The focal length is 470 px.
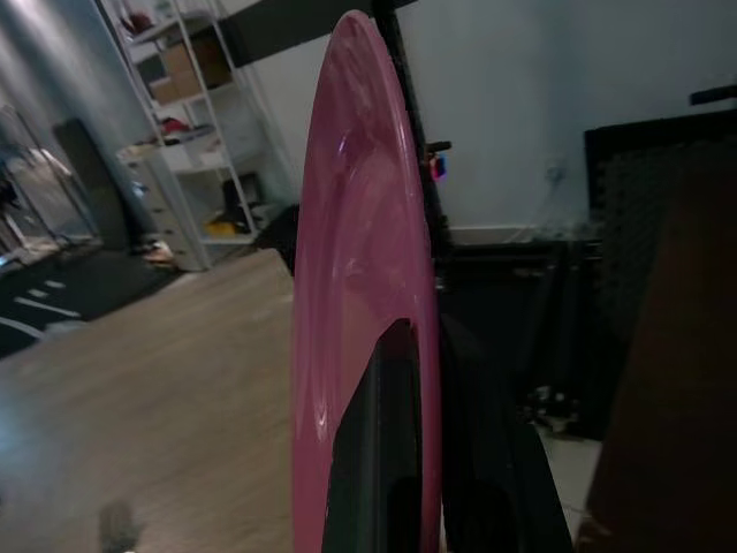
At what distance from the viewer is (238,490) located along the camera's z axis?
0.327 meters

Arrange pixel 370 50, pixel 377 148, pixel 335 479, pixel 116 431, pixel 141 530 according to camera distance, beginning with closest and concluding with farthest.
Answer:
pixel 335 479, pixel 370 50, pixel 377 148, pixel 141 530, pixel 116 431

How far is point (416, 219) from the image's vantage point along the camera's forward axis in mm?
78

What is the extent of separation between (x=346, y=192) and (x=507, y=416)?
0.419 feet

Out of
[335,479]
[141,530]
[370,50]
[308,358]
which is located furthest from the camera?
[141,530]

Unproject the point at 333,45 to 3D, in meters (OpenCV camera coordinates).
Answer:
(-0.012, -0.072, 0.153)

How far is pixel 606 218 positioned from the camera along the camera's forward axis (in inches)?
47.70

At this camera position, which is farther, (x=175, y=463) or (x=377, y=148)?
(x=175, y=463)

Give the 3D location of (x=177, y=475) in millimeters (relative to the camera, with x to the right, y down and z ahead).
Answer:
(-148, 161, 358)

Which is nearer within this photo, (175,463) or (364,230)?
(364,230)

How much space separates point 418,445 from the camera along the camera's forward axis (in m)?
0.069

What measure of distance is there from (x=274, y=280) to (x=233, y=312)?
2.98 inches

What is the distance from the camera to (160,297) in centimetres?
68.8

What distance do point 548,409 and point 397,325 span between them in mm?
954

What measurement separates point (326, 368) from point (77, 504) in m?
0.306

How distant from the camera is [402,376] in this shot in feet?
0.258

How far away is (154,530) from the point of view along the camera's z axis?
319 mm

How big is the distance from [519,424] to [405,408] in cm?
1.7

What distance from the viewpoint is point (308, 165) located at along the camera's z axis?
8.29 inches

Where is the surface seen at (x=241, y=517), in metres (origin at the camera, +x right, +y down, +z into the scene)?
(-0.085, 0.166, 0.307)

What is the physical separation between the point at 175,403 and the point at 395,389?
42.4cm

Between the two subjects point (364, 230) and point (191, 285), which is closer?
point (364, 230)

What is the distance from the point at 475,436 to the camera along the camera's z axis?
68 mm
